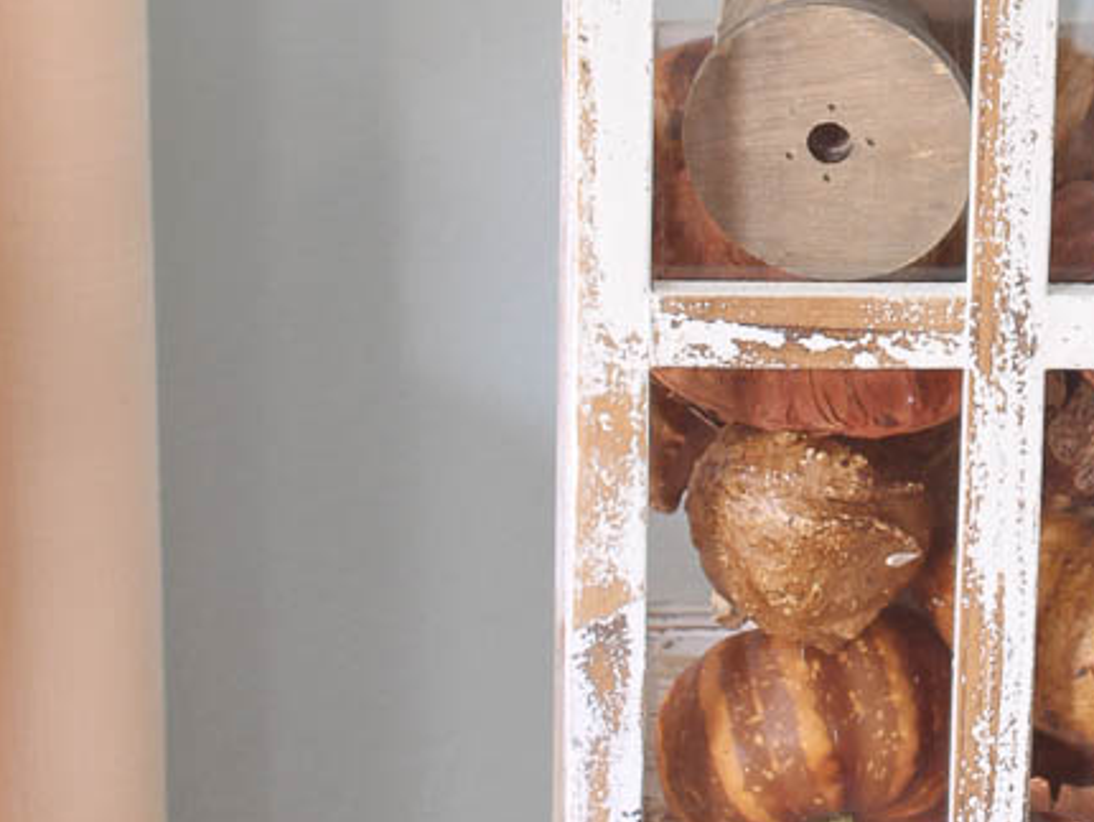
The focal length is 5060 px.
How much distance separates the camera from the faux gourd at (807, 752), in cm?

Roughly 127.1 centimetres.

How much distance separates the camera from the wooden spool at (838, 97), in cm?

Roughly 121.9 centimetres.

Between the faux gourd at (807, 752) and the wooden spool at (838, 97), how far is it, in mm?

Roughly 172 millimetres.

